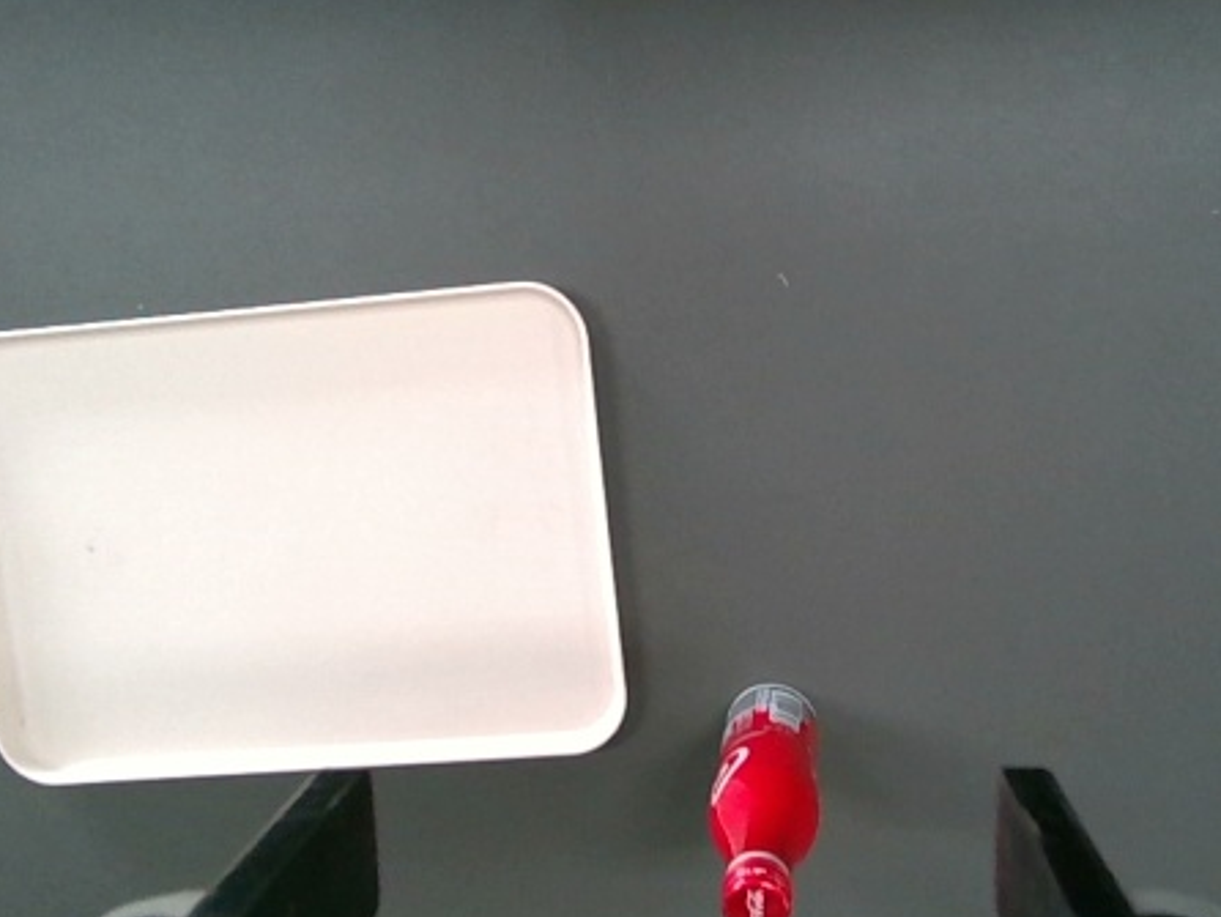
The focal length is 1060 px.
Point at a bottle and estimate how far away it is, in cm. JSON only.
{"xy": [767, 792], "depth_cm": 47.6}
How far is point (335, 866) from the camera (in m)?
0.128
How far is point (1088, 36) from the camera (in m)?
0.561
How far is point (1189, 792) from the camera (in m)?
0.597
